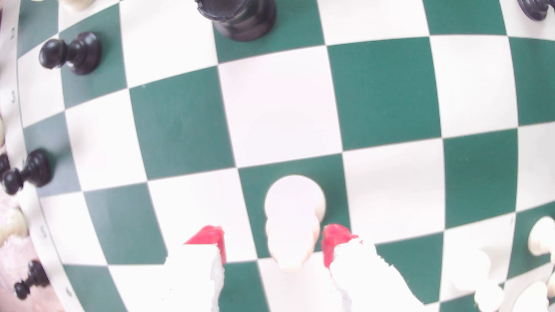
> Compute the depth of pixel (160,125) in camera coordinates. In centimeters, please.
12.2
> What is the distance between pixel (384,25) and pixel (110,242), measured point to point? In centimeters, please.
14.2
> What's the camera's distance to pixel (131,193)? In centimeters, please.
13.0
> I'd like to know which is nearer the camera: pixel (434,86) or pixel (110,242).
pixel (434,86)
